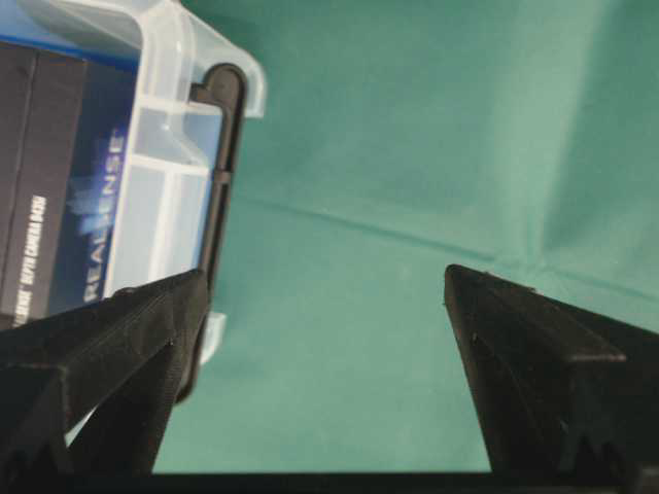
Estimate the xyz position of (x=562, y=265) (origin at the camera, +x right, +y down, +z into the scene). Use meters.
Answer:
(0.135, 0.006, 0.382)

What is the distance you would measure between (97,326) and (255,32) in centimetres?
30.8

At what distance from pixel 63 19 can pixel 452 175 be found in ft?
0.71

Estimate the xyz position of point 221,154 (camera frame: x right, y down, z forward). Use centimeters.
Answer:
(-4.5, -4.4, 29.1)

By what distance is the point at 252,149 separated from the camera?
393 mm

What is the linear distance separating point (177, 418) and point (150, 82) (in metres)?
0.26

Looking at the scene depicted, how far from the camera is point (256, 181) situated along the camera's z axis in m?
0.40

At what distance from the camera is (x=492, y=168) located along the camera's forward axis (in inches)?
14.91

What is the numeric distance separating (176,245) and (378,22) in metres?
0.20

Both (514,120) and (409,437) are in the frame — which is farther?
(409,437)

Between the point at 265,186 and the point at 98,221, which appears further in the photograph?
the point at 265,186

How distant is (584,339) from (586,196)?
29.2cm

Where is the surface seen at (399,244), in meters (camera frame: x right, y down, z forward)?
(0.042, -0.006, 0.392)

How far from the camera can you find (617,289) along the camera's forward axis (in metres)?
0.38

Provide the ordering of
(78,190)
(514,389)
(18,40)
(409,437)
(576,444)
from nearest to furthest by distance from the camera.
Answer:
(576,444), (514,389), (78,190), (18,40), (409,437)

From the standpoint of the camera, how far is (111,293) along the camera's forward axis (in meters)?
0.24

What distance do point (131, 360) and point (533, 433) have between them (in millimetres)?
73

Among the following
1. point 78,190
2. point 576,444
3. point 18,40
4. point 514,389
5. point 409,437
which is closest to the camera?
point 576,444

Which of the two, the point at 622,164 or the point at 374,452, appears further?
the point at 374,452

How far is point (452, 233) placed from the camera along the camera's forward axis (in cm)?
38.7

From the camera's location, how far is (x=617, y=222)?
375 millimetres

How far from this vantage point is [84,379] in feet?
0.32

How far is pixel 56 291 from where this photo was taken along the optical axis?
29.2 centimetres
